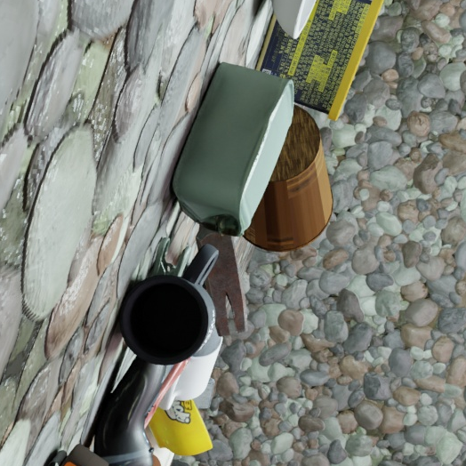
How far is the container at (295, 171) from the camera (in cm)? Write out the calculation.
Edge pixels: (309, 114), (257, 247)
Physical size: about 17.2 cm
Size in pixels = sqrt((309 - 257)^2 + (247 - 114)^2) = 143 px
Focal length: about 820 px
Distance from the camera = focal length * physical size / size in pixels = 820 * 17.2 / 143 = 98.6 cm
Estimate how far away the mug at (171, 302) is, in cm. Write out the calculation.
Edge pixels: (199, 248), (198, 351)
Physical size: about 8.5 cm
Size in pixels = sqrt((199 - 198)^2 + (351 - 248)^2) = 103 px
Distance from the camera = focal length * physical size / size in pixels = 820 * 8.5 / 103 = 67.7 cm
